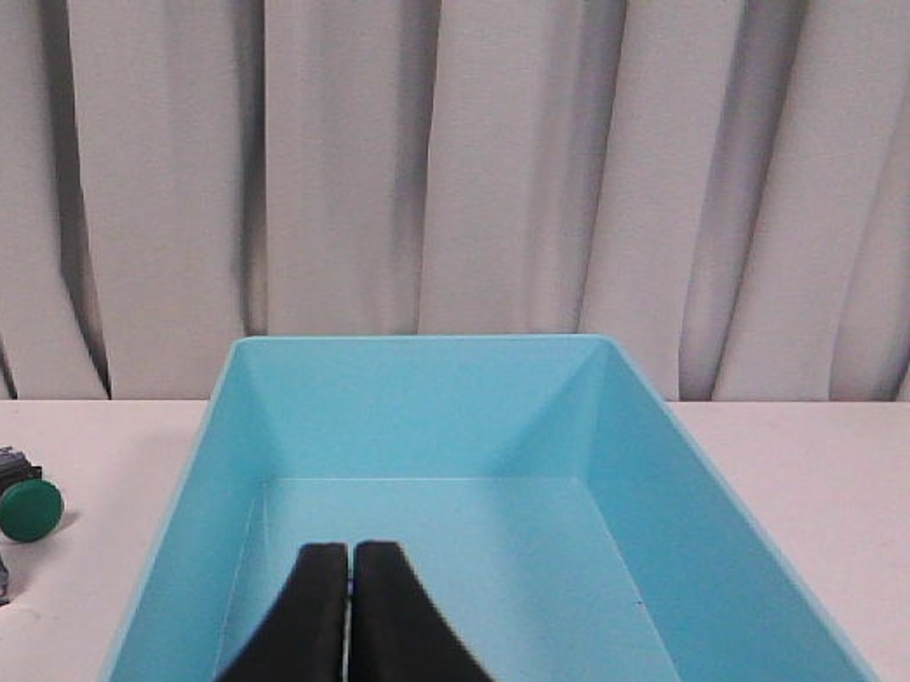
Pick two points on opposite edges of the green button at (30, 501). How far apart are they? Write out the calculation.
Real size ≈ 3.7 cm
Opposite edges: (30, 479), (30, 540)
Apparent size = 540 − 479 = 61 px
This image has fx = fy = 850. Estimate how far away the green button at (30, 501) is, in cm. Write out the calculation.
Distance = focal length × real size ÷ apparent size = 850 × 3.7 ÷ 61 = 51.6 cm
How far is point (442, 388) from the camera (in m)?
0.541
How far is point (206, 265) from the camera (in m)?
0.627
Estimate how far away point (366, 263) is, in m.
0.635
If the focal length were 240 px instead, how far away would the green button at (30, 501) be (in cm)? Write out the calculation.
Distance = focal length × real size ÷ apparent size = 240 × 3.7 ÷ 61 = 14.6 cm
